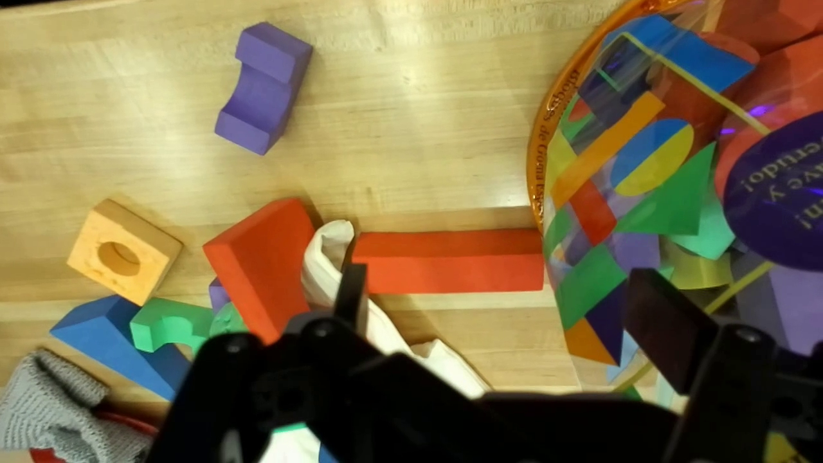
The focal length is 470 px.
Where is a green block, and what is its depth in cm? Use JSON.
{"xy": [595, 275], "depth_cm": 19.5}
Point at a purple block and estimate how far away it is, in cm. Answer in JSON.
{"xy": [272, 53], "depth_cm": 29.3}
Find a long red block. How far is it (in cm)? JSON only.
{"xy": [487, 261], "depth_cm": 36.5}
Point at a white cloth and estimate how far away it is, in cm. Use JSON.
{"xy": [296, 444], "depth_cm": 50.7}
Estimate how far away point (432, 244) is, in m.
0.381
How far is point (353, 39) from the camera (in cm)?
32.1
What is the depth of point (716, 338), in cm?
11.6
